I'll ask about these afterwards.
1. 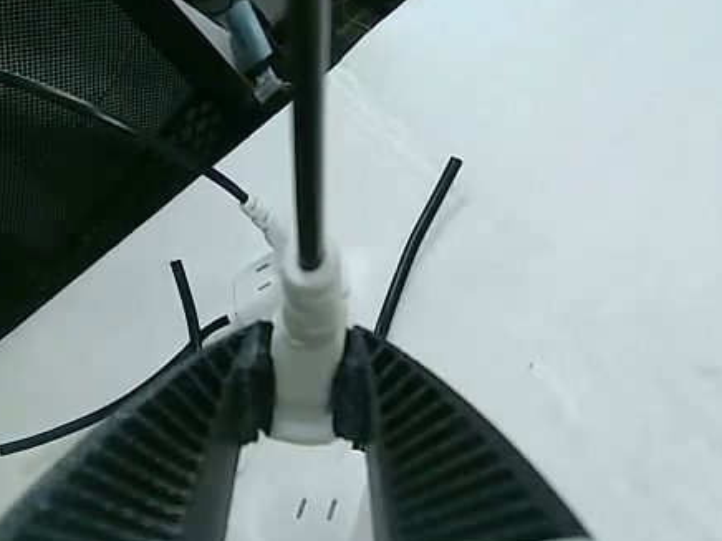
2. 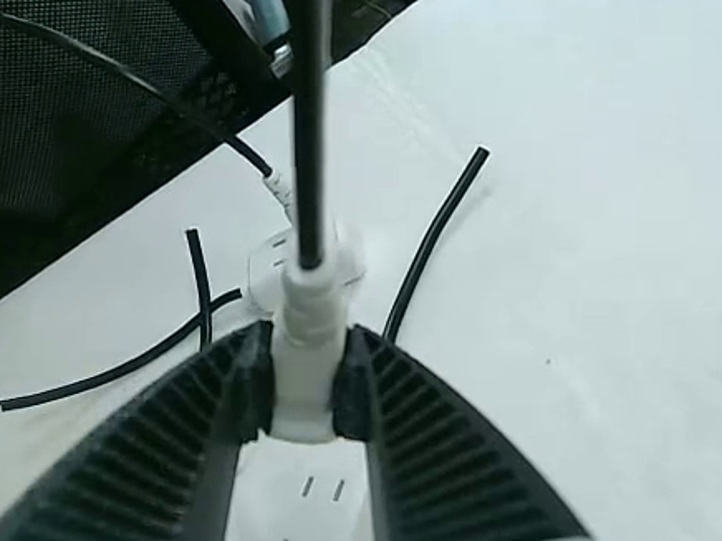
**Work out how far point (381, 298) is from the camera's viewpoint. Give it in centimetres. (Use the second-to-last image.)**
Approximately 31.5 cm

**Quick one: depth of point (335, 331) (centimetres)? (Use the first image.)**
Approximately 12.7 cm

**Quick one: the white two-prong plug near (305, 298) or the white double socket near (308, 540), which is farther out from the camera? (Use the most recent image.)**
The white double socket

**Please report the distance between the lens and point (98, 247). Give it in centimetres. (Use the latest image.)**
Approximately 45.3 cm

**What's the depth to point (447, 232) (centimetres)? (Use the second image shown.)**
Approximately 32.0 cm

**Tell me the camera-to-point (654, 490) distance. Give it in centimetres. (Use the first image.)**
Approximately 21.7 cm

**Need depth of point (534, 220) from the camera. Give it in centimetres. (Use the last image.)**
Approximately 30.2 cm

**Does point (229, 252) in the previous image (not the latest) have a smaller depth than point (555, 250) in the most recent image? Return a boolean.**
False

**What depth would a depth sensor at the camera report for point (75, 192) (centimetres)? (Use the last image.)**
Approximately 76.5 cm

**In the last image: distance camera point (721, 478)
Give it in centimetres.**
Approximately 21.3 cm

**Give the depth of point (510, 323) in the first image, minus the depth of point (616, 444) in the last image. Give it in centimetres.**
4.3 cm

